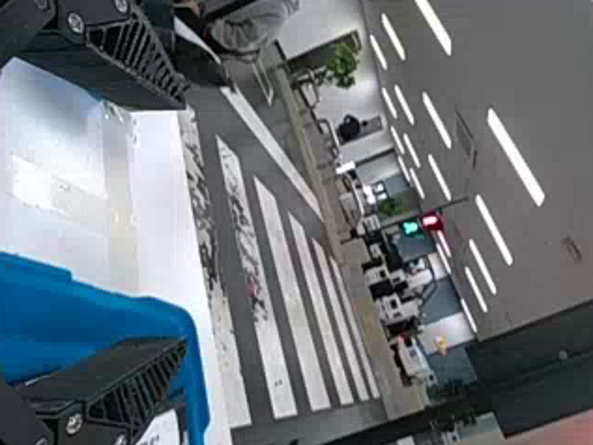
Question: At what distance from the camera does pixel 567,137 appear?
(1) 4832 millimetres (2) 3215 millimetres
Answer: 2

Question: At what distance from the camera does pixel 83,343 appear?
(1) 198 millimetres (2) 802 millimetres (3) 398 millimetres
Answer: 3

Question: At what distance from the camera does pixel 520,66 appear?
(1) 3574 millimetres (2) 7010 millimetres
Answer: 1

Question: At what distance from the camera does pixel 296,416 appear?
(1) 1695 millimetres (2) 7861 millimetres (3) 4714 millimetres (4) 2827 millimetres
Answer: 4

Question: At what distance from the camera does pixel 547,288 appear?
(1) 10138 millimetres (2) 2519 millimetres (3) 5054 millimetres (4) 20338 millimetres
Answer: 3

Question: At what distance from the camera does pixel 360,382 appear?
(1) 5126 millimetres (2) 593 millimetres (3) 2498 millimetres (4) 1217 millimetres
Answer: 1

